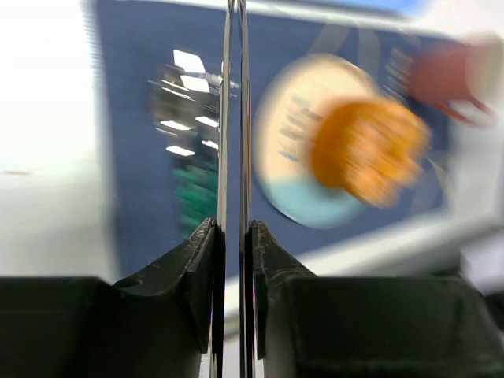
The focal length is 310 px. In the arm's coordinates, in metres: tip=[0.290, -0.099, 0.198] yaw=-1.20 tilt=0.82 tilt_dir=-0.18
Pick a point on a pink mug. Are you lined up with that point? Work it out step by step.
Pink mug: at (453, 71)
Going straight down, the gripper lands at: (151, 175)
Error right in the image: about 0.347 m
Error up in the image: about 0.115 m
Image right, in the arm's axes = (cos(yaw), sin(yaw)) = (cos(-1.20), sin(-1.20)) = (0.362, -0.932)
Image up, in the arm's axes = (-sin(yaw), cos(yaw)) = (0.932, 0.362)
Move = error right * image right + error up * image up = 0.347 * (0.362, -0.932) + 0.115 * (0.932, 0.362) = (0.233, -0.282) m
New position = tip + move = (0.290, -0.099) + (0.233, -0.282) = (0.523, -0.381) m
Distance to move = sqrt(0.233^2 + (-0.282)^2) = 0.366 m
Lined up (within 0.02 m)? 0.366 >= 0.02, so no
